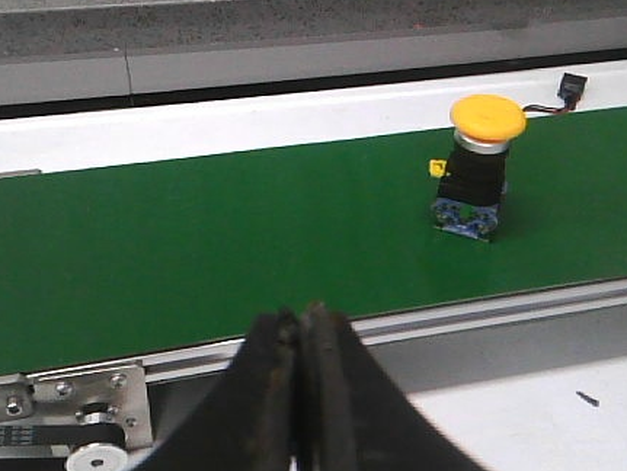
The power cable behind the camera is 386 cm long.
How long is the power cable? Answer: 386 cm
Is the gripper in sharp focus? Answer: No, it's blurry
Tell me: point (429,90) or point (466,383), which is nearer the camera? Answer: point (466,383)
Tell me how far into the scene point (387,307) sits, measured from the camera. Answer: approximately 0.363 m
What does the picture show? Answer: A small device with a round yellow top and a dark body sits on a green conveyor belt, with dark gripper fingers blurred in the foreground.
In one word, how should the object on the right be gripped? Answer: Gently
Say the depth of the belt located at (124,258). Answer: approximately 0.381 m
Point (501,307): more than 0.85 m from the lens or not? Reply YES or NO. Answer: NO
